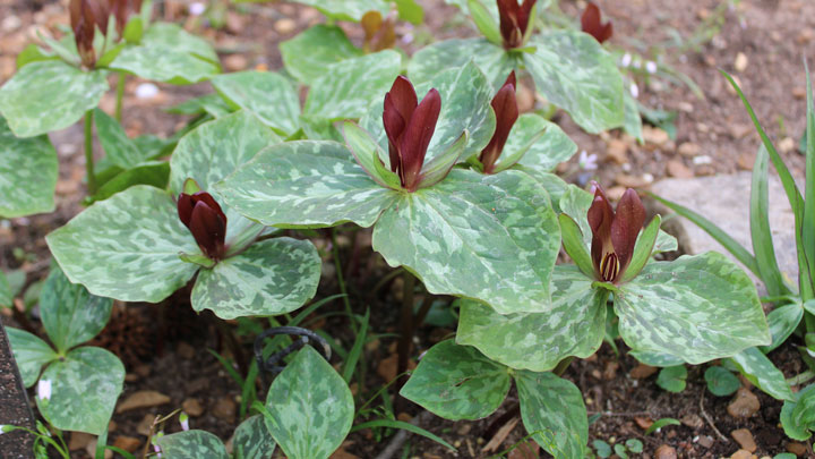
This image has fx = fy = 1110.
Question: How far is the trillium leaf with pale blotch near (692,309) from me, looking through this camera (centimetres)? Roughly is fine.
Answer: about 57 cm

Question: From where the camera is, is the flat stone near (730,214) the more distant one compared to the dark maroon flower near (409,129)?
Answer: yes

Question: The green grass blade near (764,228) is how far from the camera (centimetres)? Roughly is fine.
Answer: about 69 cm

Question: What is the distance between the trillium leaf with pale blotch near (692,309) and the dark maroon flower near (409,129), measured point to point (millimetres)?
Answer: about 174 mm

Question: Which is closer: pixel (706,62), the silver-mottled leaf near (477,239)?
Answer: the silver-mottled leaf near (477,239)

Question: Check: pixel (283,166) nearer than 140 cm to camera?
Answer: yes

